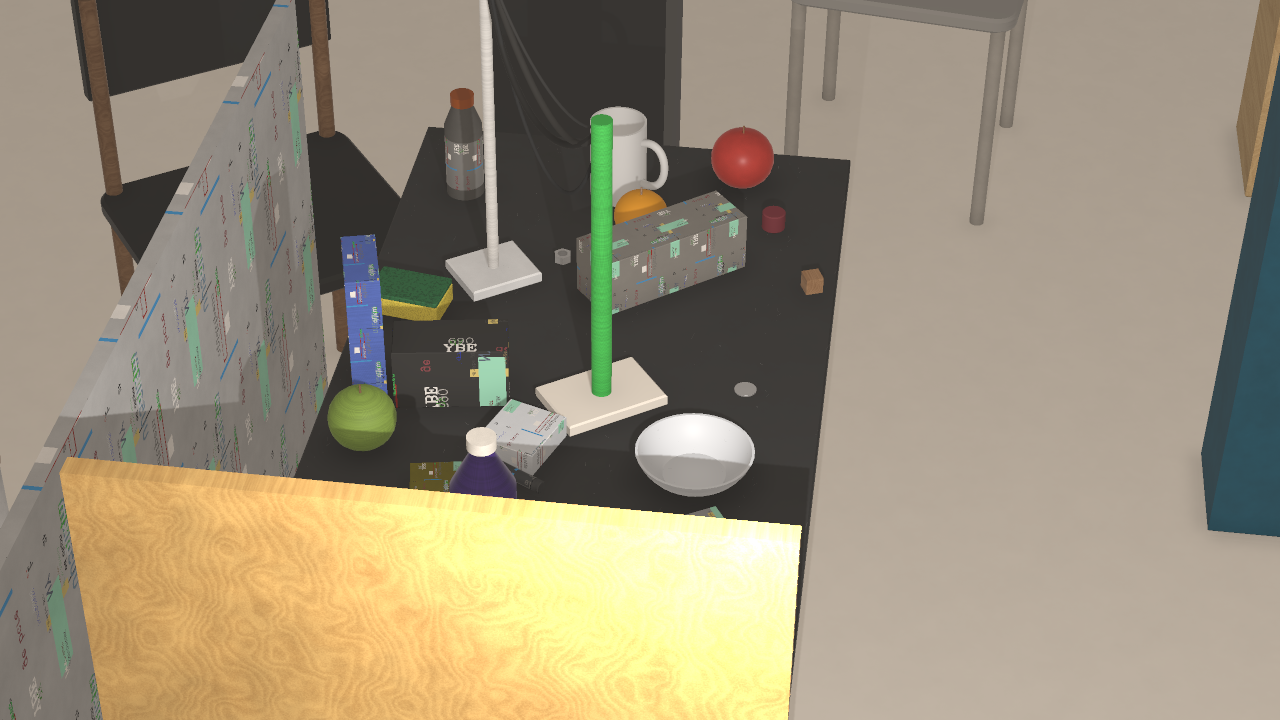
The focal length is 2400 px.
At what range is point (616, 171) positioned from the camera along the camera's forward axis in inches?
118.88

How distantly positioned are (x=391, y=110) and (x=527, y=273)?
2.215 metres

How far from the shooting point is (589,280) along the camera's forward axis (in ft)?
9.417

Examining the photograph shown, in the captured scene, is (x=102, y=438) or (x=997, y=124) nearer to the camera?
(x=102, y=438)

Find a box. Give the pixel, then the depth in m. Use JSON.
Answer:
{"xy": [527, 435], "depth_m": 2.638}

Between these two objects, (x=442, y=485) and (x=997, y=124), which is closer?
(x=442, y=485)

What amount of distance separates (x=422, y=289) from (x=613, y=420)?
0.314m

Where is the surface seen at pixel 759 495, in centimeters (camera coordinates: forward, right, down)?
(260.4, 13.0, 14.7)

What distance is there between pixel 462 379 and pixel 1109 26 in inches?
119.87

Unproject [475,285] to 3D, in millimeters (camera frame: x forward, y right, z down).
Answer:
(2886, -198, -90)

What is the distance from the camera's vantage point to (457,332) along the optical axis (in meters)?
2.704

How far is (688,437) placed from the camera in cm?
265.8

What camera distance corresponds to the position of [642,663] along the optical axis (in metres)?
1.931

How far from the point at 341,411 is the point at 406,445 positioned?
0.091 meters

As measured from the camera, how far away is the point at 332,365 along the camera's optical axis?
170.92 inches

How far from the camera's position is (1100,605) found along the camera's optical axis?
385.7 centimetres

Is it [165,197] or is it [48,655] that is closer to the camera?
[48,655]

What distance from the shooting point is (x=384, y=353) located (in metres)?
2.678
